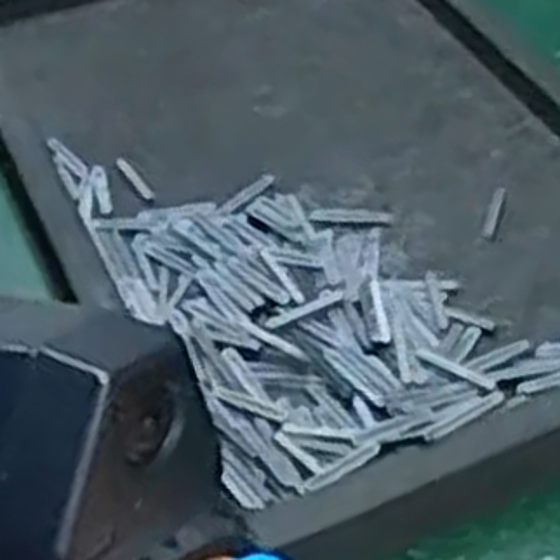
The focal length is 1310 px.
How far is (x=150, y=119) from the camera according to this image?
388mm

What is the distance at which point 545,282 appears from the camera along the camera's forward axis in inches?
13.01

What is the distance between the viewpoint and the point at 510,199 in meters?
0.355

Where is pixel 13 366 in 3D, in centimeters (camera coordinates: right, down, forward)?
(-3.3, 1.1, 16.6)

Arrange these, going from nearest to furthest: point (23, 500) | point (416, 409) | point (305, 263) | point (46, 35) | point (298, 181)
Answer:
point (23, 500), point (416, 409), point (305, 263), point (298, 181), point (46, 35)

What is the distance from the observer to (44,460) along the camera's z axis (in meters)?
0.162

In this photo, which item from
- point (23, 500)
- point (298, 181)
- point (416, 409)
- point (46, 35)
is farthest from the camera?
point (46, 35)

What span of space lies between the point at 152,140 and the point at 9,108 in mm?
43

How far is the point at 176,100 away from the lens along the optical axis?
394 millimetres

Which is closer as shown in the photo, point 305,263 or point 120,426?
point 120,426

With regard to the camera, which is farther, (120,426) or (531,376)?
(531,376)

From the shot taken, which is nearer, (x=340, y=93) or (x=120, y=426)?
(x=120, y=426)

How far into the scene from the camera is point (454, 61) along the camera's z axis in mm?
405

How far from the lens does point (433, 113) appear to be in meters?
0.383

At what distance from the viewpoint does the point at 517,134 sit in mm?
377

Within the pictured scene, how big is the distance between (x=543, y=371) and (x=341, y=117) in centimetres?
11.3

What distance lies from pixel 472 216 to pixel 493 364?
5.6cm

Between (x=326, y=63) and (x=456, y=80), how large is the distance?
0.136ft

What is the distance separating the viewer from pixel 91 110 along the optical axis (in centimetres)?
39.1

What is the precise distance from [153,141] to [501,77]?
10.9 cm

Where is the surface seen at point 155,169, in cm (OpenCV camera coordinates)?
(-3.6, -3.2, 37.4)

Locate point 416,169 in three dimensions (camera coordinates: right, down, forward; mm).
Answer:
(38, -31, 364)
